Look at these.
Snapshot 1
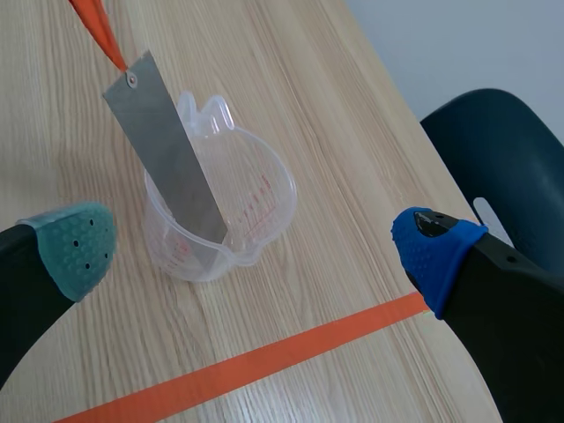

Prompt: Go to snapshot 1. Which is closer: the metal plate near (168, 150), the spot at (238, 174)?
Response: The metal plate near (168, 150)

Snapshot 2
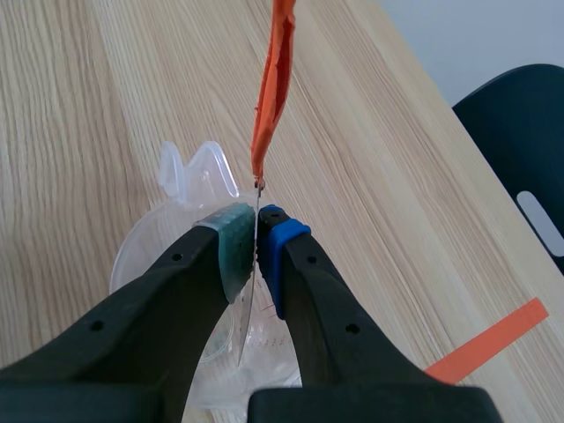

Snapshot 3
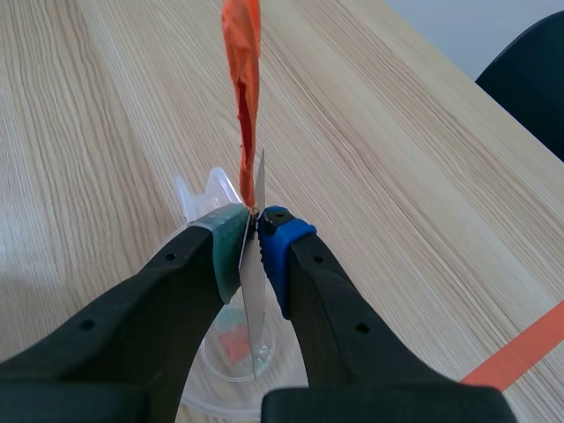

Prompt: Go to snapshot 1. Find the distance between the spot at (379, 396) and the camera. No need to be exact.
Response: 11 inches

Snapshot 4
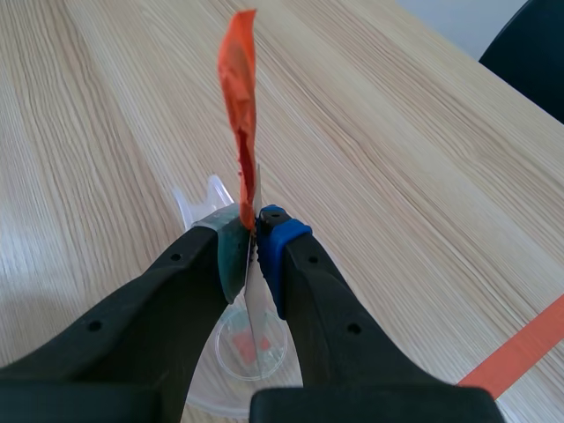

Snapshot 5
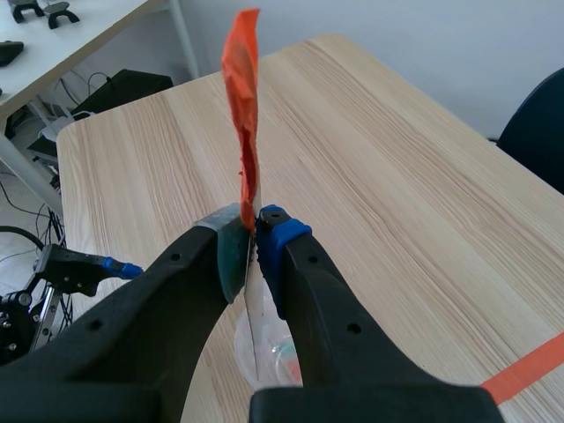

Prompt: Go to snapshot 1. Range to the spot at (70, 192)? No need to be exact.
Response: 10 inches

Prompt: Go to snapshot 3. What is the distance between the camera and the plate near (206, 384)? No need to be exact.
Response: 8 inches

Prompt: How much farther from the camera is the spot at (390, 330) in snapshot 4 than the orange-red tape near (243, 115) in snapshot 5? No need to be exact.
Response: 6 inches

